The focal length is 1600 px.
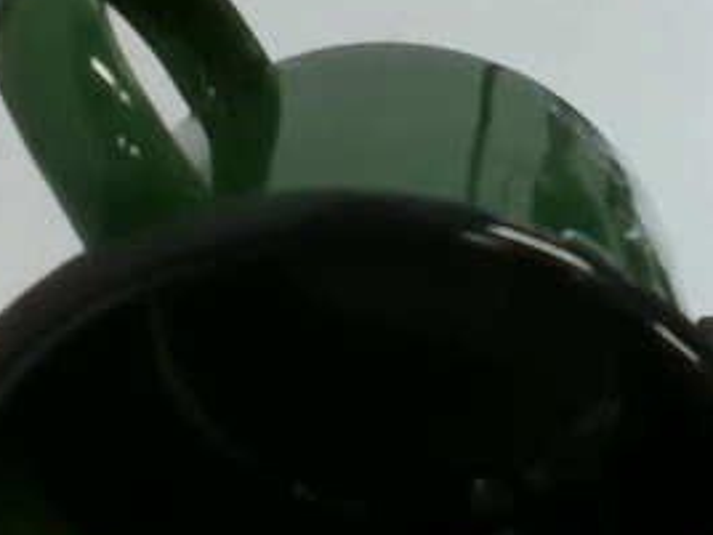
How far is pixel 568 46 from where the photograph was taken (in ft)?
1.984

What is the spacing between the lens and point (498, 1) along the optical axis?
0.617 meters

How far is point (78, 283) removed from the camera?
5.40 inches

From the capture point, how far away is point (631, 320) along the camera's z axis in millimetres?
140
